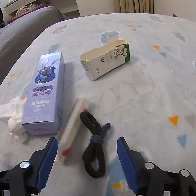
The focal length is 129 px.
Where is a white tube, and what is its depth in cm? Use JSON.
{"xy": [71, 127], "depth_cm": 14.6}
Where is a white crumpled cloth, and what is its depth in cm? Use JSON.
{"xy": [13, 114], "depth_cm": 16.5}
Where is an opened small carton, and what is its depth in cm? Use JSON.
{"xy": [105, 60], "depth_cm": 18.6}
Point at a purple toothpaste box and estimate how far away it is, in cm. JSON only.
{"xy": [46, 91], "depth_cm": 16.4}
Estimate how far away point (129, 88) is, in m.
0.180
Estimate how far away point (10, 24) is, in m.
0.835
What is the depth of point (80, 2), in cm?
137.7
